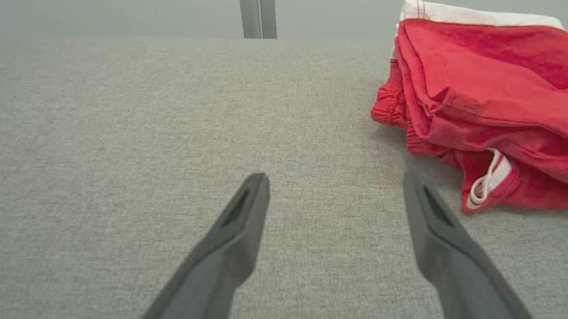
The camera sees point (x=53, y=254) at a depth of 199mm.
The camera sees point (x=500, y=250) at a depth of 190mm.
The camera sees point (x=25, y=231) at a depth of 211mm.
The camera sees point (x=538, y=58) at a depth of 242mm.
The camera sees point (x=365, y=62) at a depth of 369mm.
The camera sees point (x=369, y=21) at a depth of 675mm.
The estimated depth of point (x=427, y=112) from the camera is 194mm.
